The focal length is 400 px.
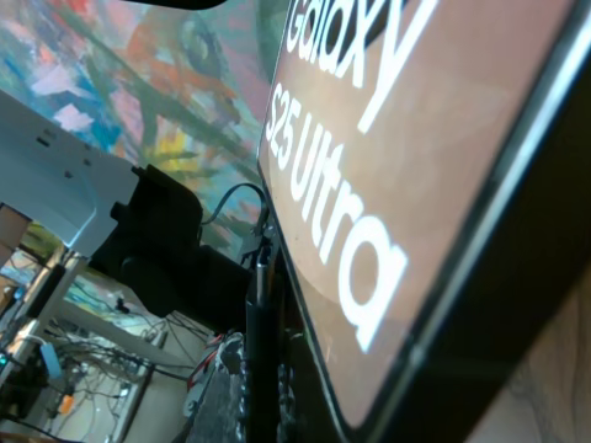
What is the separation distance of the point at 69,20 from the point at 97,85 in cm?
17.8

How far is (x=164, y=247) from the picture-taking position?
29.3 centimetres

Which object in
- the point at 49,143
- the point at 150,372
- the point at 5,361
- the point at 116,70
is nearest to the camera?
the point at 49,143

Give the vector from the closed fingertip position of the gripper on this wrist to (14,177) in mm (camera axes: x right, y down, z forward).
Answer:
(-164, -62, 135)

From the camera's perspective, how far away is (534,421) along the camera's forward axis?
0.191m

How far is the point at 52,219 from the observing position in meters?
0.247

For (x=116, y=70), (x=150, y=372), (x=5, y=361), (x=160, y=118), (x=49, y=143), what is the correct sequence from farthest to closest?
(x=150, y=372), (x=5, y=361), (x=160, y=118), (x=116, y=70), (x=49, y=143)

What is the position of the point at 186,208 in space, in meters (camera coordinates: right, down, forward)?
(-0.088, -0.010, 0.315)

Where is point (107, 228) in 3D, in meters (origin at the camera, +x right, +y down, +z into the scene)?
(-0.128, 0.005, 0.260)

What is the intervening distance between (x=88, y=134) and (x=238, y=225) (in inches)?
22.39

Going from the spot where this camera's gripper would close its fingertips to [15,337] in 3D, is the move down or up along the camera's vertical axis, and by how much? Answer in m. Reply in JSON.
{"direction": "down", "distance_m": 0.355}

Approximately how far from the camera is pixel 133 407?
231.1 centimetres

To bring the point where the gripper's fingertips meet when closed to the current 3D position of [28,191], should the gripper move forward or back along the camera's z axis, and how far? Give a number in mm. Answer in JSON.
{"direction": "forward", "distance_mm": 141}

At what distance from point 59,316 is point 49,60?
0.913 metres

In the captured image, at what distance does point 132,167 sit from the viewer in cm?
28.9

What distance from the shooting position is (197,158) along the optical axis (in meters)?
1.152

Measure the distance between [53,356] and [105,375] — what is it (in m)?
1.963

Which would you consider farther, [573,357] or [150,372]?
[150,372]

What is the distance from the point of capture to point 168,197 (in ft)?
0.998

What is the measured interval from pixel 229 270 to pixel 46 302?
4.022 ft

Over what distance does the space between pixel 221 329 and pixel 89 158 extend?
0.176 m

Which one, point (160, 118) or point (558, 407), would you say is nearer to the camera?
point (558, 407)

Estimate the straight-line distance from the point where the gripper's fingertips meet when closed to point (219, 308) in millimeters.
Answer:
257

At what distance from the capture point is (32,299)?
4.139 ft

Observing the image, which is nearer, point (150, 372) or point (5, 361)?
point (5, 361)

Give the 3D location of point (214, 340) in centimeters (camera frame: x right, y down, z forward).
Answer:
(-7.3, 10.7, 35.4)

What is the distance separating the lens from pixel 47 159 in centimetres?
24.2
